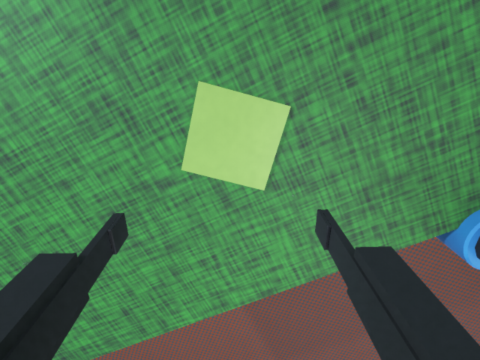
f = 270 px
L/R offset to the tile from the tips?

0.6 centimetres right.

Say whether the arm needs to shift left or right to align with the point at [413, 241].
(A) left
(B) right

B

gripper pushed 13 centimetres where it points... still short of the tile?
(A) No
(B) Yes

B

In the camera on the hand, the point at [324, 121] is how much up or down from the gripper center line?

1.5 centimetres up.

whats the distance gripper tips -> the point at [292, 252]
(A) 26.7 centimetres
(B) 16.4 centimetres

A

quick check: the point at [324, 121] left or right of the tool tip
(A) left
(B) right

B

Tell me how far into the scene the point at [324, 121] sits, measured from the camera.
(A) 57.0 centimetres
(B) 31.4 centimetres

B

